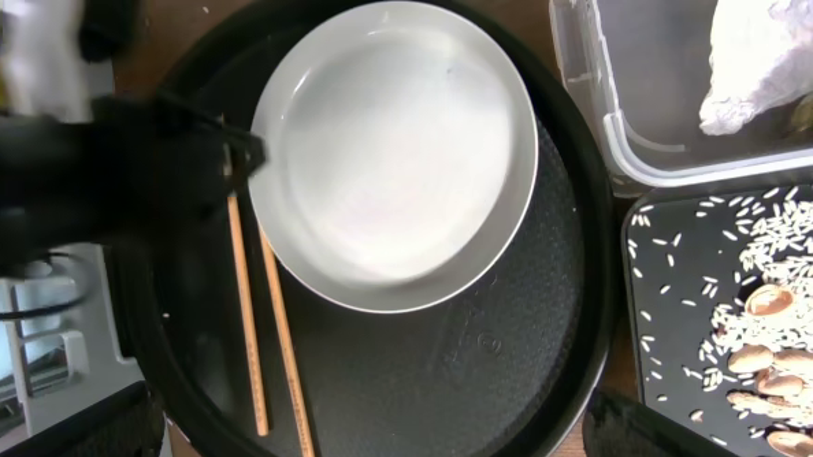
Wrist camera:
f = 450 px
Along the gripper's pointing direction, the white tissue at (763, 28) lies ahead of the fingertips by 15 cm.
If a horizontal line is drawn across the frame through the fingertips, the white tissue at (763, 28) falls above it.
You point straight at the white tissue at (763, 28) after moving 18 cm right and 8 cm up.
